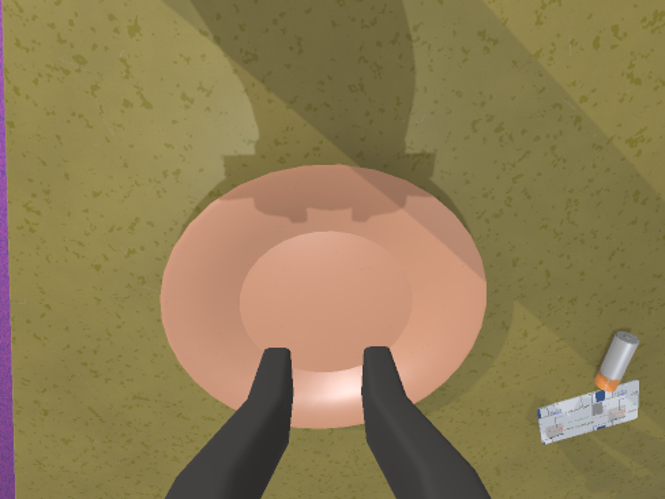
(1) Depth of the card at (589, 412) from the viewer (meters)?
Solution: 0.306
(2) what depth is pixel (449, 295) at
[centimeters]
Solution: 22.6
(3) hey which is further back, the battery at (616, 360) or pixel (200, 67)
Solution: battery at (616, 360)
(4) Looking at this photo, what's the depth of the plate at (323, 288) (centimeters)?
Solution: 22.9
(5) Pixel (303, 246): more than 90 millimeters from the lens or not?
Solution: Yep
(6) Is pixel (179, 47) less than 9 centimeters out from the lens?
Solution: Nope
